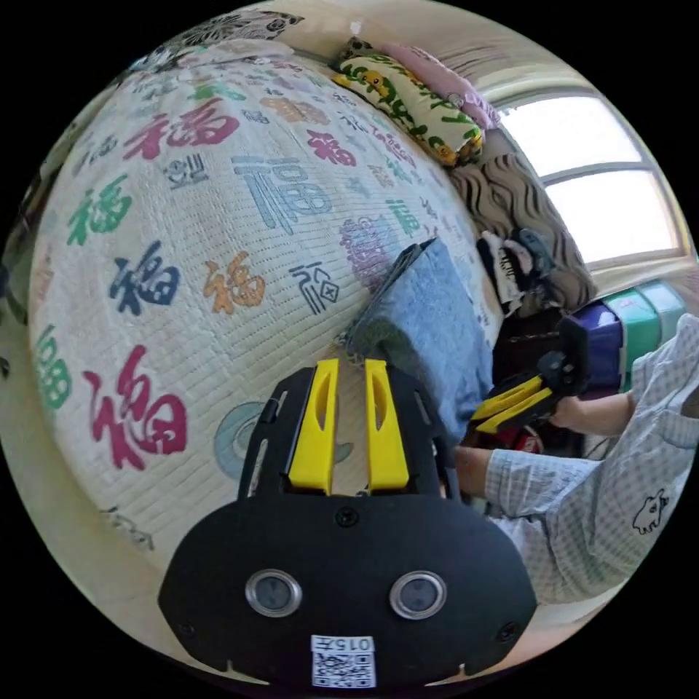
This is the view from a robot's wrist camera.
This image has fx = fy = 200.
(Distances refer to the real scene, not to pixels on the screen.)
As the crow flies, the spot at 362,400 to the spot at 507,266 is 922 millimeters.
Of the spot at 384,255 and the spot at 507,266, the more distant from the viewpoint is the spot at 507,266.
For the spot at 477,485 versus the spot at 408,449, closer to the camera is the spot at 408,449.
